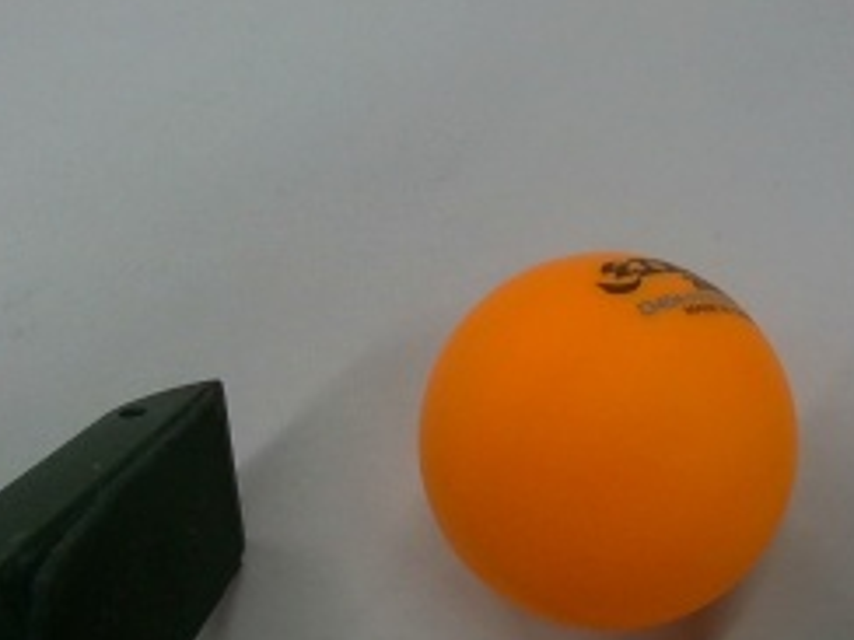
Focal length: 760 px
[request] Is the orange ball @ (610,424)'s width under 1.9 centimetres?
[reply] nope
